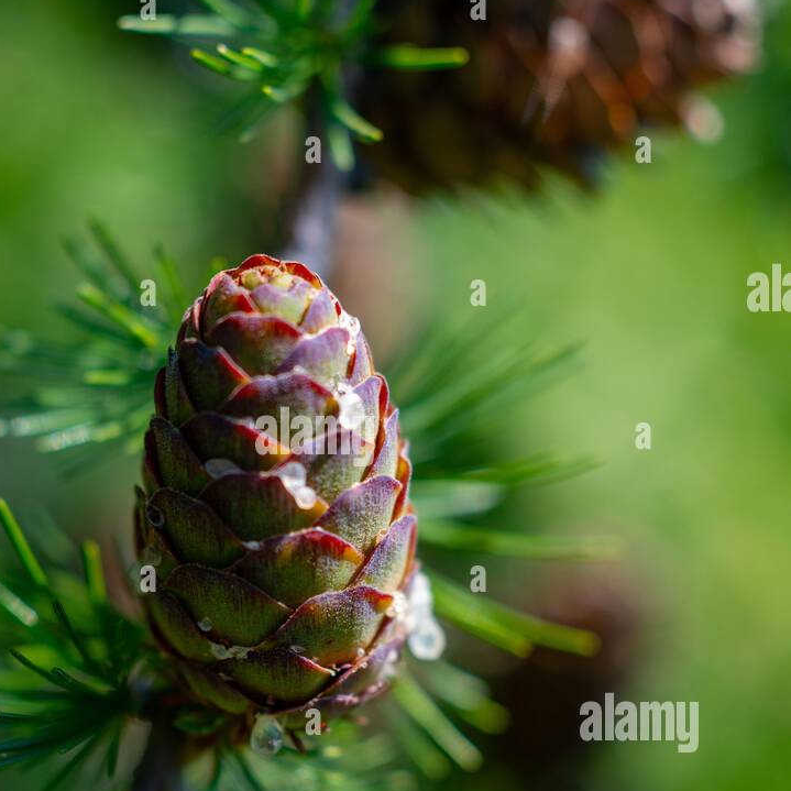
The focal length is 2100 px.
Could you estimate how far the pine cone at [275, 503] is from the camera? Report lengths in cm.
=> 14.5 cm
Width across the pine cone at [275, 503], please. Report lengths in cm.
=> 1.8 cm
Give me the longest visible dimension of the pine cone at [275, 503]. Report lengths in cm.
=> 3.3 cm
